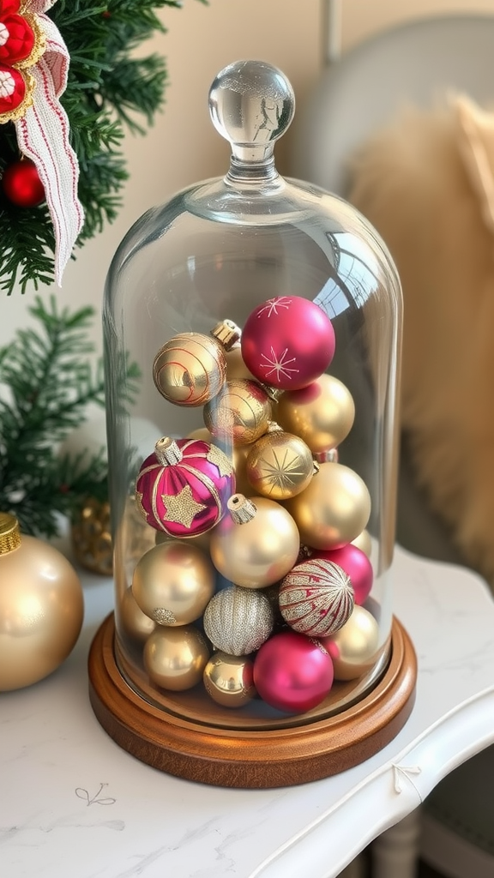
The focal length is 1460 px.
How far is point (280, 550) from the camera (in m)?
0.74
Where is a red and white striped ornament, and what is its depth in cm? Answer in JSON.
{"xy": [316, 598], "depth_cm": 73.5}
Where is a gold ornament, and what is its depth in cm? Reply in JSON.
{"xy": [255, 543], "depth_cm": 73.5}
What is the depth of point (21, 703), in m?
0.81
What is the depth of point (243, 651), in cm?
75.1
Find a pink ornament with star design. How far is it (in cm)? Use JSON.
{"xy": [183, 486], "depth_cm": 73.0}
